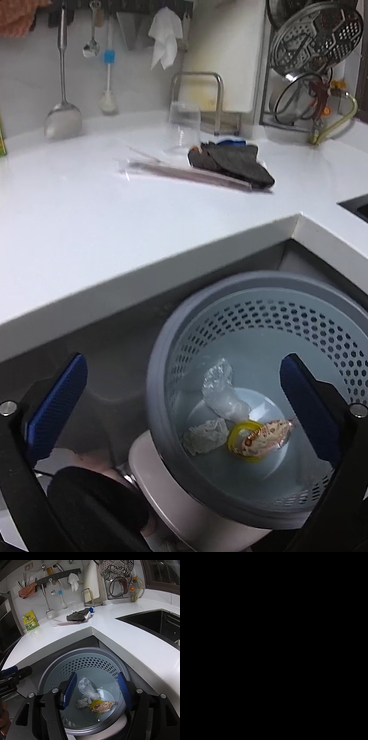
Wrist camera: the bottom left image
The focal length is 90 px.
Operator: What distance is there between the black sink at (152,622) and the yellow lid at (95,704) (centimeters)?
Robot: 51.9
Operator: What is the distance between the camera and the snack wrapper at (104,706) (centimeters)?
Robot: 31.7
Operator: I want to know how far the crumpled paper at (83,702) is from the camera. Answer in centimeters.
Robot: 33.3
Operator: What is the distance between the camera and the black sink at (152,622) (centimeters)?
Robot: 35.4
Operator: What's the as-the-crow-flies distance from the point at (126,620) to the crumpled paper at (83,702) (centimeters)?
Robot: 38.2
